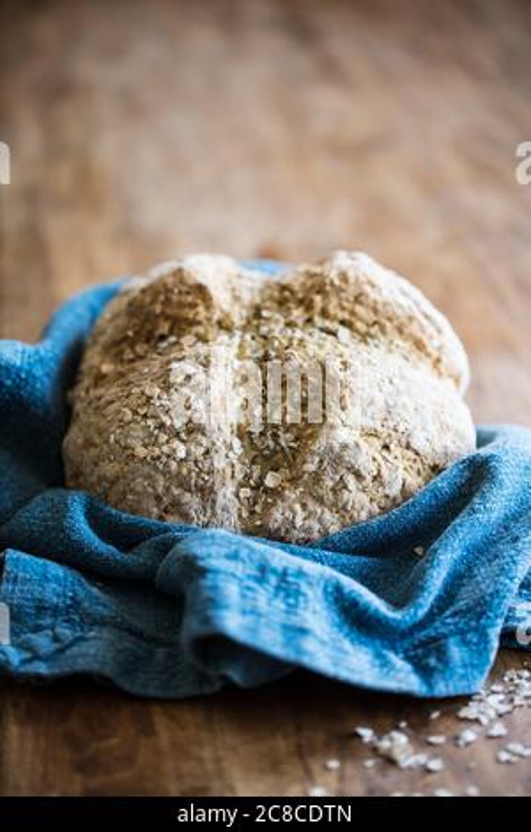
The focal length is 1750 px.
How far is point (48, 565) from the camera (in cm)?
81.0
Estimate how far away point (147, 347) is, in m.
0.890
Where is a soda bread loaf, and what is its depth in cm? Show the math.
Location: (259, 404)
Edge pixels: (75, 408), (464, 383)
Span in the image = sqrt((464 - 75)^2 + (408 - 383)^2) = 390 px
True span: about 19.0 cm
Distance = focal length * true span / span in the image = 1750 * 19.0 / 390 = 85.3 cm
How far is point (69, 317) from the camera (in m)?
0.972
